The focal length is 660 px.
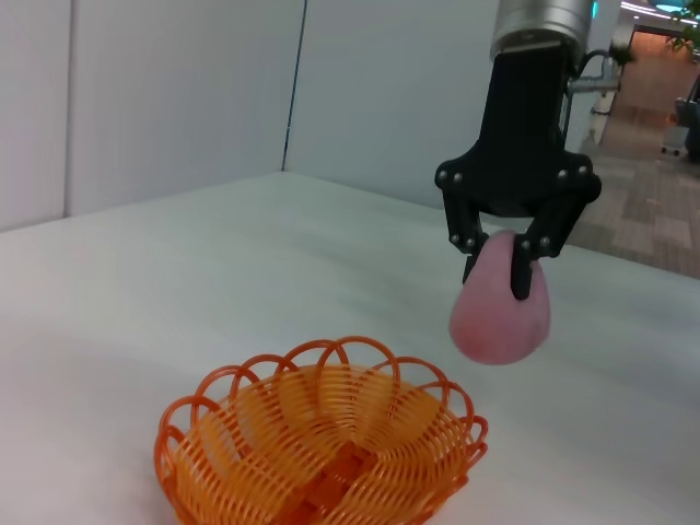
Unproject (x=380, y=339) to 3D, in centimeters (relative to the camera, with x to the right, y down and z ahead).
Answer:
(2.6, 5.2, 46.5)

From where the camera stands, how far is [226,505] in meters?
0.276

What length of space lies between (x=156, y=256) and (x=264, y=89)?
335 mm

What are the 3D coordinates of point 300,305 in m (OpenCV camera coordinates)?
(-0.032, 0.030, 0.499)

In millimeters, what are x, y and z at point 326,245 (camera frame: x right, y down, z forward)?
(-16, -20, 643)

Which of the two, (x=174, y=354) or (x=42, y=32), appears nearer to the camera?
(x=174, y=354)

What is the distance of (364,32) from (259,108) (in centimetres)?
16.0

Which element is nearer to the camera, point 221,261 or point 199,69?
point 221,261

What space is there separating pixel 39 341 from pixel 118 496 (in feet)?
0.477

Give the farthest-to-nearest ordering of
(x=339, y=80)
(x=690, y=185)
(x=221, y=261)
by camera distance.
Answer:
(x=690, y=185), (x=339, y=80), (x=221, y=261)

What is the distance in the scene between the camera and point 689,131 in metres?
3.338

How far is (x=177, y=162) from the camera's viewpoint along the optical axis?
2.301 ft

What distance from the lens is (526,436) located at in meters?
0.377

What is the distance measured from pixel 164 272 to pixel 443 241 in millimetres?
321

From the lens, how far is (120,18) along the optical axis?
0.579 meters

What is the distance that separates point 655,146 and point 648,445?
11.156 feet

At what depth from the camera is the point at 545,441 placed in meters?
0.377

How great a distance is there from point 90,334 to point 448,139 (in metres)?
0.536

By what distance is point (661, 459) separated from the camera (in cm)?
37.9

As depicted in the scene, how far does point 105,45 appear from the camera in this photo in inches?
22.55

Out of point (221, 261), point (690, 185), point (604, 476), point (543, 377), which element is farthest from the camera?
point (690, 185)

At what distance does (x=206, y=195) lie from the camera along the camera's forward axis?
2.416 ft

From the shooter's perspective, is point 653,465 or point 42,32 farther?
point 42,32
